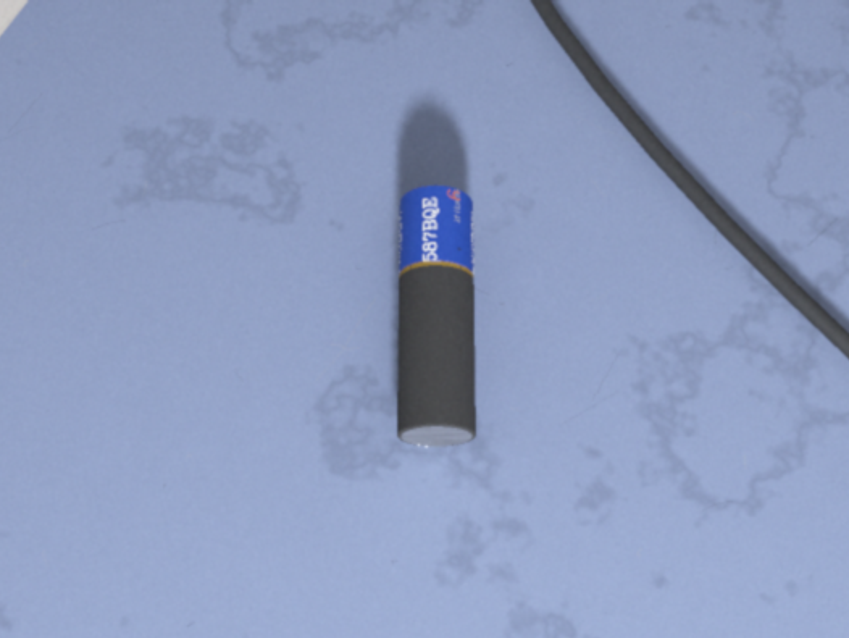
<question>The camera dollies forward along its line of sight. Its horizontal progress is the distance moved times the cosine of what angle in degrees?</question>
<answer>~67°</answer>
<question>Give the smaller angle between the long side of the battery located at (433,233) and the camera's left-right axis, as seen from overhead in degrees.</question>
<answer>~90°</answer>
